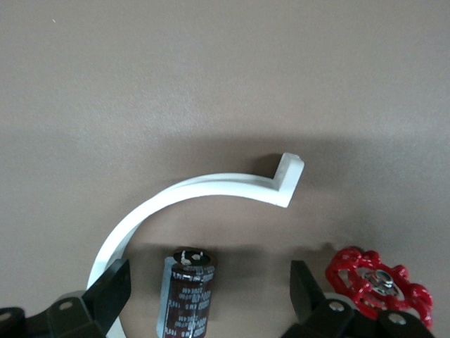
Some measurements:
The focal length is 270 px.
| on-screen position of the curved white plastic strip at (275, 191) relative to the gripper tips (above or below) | Above |
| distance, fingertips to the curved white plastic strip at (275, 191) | 7 centimetres |
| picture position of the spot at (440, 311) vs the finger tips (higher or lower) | Lower |
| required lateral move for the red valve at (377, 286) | Right |
